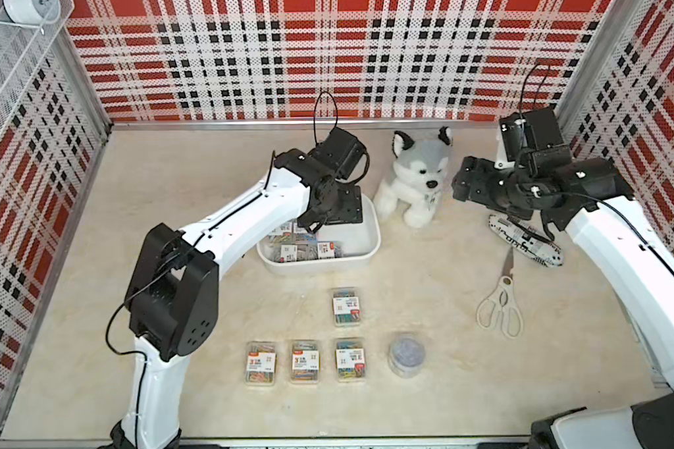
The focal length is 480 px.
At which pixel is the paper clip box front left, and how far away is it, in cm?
(305, 354), 84.6 cm
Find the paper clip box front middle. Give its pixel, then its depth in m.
(262, 355), 0.847 m
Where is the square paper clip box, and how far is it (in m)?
(350, 355), 0.844 m
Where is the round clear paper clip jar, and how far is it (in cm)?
(405, 355), 84.2 cm
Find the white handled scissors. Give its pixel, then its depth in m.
(503, 304), 0.923 m
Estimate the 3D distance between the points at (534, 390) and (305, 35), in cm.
83.6
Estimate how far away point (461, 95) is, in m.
1.24
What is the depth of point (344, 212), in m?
0.82
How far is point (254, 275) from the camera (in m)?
0.96
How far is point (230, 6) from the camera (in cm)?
102.8
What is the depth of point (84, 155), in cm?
121.0
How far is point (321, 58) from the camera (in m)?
1.16
